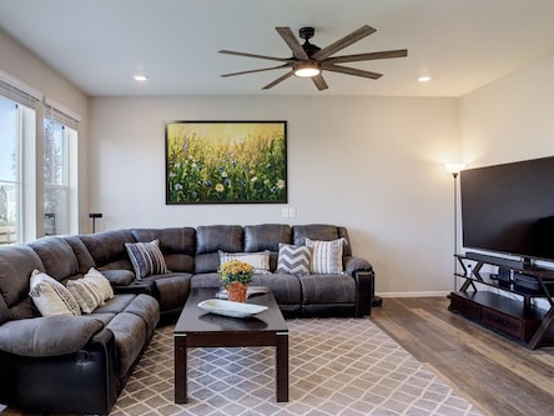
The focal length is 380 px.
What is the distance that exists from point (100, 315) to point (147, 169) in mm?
2791

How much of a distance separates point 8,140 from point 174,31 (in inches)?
73.9

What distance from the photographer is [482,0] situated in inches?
119

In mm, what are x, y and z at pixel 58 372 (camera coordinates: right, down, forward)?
(-1319, 990, 2200)

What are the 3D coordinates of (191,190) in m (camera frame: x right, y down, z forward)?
(-1.20, -0.25, 5.27)

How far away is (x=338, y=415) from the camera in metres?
2.42

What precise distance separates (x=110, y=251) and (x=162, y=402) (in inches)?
88.8

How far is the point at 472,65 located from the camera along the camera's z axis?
442cm

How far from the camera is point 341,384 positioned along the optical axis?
283 cm

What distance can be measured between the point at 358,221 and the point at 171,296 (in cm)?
283

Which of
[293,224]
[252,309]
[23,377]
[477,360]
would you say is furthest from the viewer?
[293,224]

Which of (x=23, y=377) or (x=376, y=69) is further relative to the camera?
(x=376, y=69)

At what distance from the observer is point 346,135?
5535mm

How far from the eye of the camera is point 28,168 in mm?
3696

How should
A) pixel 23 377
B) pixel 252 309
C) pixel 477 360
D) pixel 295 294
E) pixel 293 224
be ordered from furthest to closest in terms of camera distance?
pixel 293 224 > pixel 295 294 > pixel 477 360 > pixel 252 309 > pixel 23 377

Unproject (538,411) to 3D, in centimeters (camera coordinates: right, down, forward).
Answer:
(162, 127, 258)

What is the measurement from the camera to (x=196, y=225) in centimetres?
532

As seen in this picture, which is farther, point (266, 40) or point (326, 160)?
point (326, 160)

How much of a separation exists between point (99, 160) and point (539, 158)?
5197 mm

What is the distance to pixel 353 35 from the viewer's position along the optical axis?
2647 mm

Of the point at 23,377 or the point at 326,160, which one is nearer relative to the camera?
the point at 23,377

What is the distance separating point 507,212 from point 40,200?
490 centimetres

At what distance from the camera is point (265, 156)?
5367 mm
